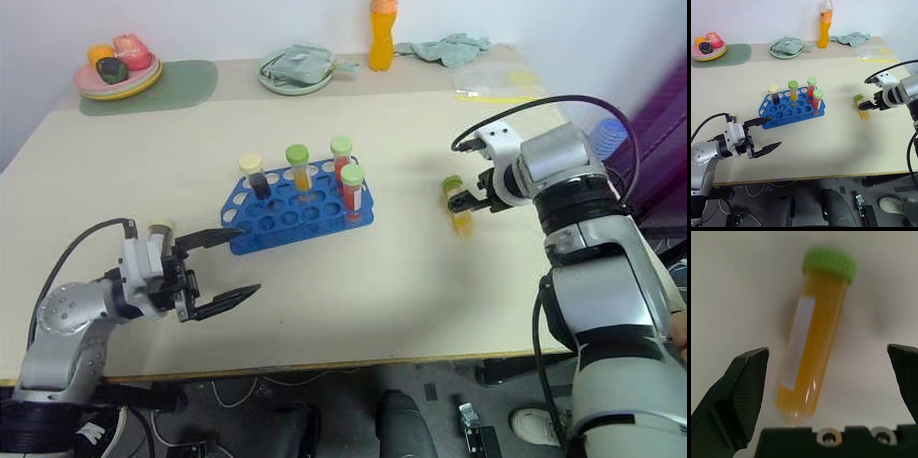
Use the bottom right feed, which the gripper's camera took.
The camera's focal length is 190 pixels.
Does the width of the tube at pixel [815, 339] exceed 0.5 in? Yes.
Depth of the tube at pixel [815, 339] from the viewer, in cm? 11.6 cm.
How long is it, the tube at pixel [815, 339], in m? 0.109 m.
